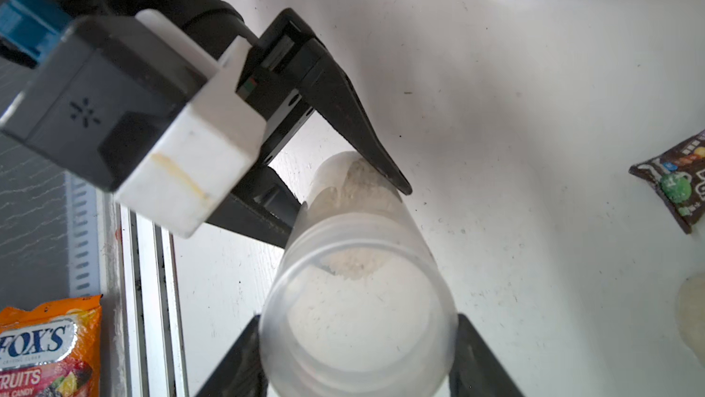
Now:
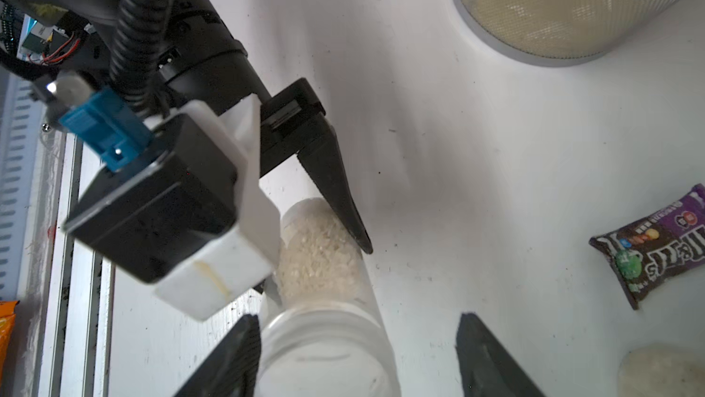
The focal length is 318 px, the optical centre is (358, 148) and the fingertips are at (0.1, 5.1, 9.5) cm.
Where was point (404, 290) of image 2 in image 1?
[439, 246]
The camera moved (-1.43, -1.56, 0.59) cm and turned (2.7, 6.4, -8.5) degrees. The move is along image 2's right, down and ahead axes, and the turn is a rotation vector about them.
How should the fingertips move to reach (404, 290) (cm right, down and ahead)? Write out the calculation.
In image 1: (439, 246)
Lens distortion: small, but non-square pixels can throw off triangulation
Estimated depth ≈ 29.2 cm
Right of the camera ≈ 4.3 cm
Down from the camera ≈ 12.2 cm
From the fingertips = (right, down, depth) - fingertips = (4.3, 12.2, 29.2) - (0.1, 5.1, 9.5) = (4.2, 7.1, 19.7) cm
Is that point where the fingertips would close? no
